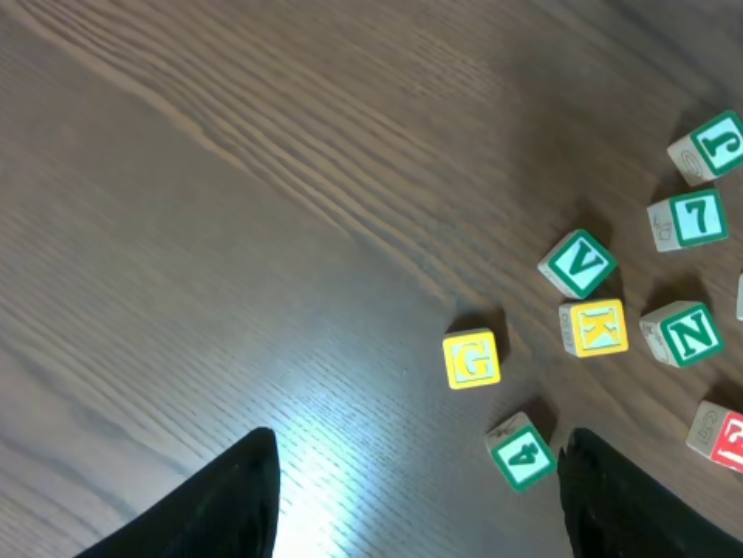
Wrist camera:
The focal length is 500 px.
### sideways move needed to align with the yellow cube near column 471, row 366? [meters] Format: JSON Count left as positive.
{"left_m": -0.033}

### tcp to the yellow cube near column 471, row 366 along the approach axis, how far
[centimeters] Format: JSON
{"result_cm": 17.0}

